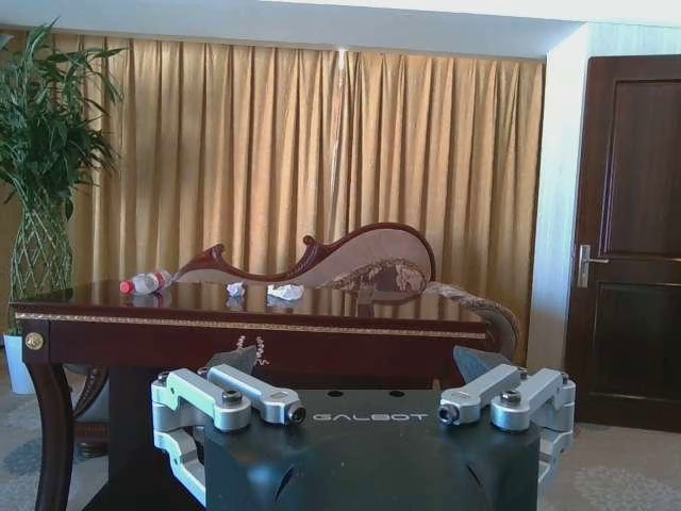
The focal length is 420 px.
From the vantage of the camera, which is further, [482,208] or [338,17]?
[482,208]

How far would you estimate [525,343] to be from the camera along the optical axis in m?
2.979

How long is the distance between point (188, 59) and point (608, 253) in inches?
120.40

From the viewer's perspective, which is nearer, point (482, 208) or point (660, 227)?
point (660, 227)

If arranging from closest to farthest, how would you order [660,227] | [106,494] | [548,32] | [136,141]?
[106,494]
[660,227]
[548,32]
[136,141]

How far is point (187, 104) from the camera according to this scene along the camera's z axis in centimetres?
307.8

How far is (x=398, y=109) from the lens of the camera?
3.162 metres

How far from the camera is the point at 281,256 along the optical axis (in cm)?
317.8

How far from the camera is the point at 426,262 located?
2.626 m

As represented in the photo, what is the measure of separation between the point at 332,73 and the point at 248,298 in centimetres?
242.5

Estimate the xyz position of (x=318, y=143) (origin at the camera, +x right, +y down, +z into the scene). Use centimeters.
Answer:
(-13.5, -85.4, 311.8)

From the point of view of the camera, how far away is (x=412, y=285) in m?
2.355

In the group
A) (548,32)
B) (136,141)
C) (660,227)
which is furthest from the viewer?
(136,141)

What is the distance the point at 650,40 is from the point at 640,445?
2.142 m

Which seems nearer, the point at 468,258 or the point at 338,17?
the point at 338,17

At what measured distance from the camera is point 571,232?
2.359 metres

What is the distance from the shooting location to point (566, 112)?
248.8 centimetres

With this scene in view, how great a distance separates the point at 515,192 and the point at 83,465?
3.187m

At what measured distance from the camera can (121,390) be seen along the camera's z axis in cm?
141.5

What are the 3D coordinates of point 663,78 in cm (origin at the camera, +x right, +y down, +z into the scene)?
(172.2, -94.4, 218.8)

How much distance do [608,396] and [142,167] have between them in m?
3.386

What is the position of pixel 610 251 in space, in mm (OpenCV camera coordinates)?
(1497, -29, 2267)

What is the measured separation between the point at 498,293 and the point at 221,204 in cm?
223.1
